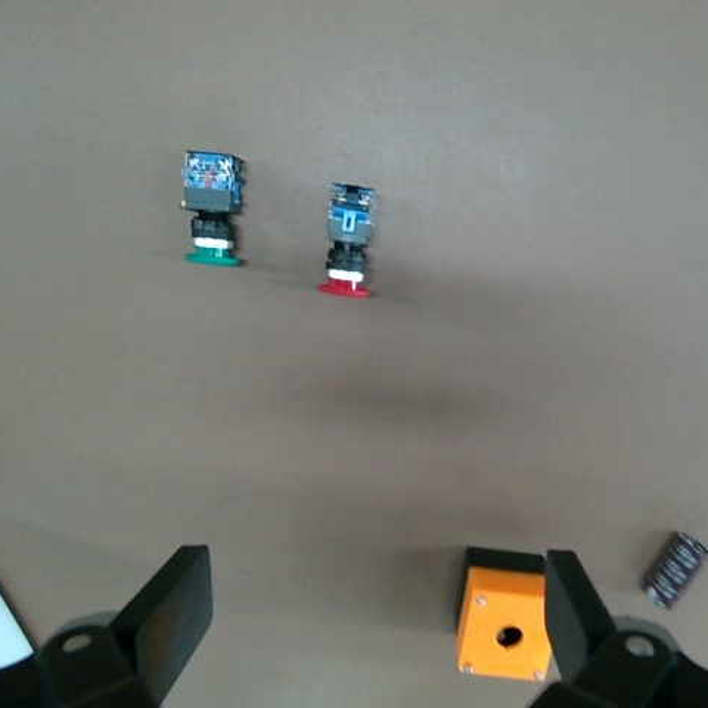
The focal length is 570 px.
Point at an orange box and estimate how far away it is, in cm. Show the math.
Pixel: (500, 630)
Endpoints: (501, 675), (510, 571)
Span in the image = √((510 − 501)² + (675 − 571)²) = 104 px
Real span ≈ 8.4 cm
Distance from the camera = focal length × real span ÷ span in the image = 570 × 8.4 ÷ 104 = 46.0 cm
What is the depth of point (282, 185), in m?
0.425
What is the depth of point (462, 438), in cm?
47.9
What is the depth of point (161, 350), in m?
0.456
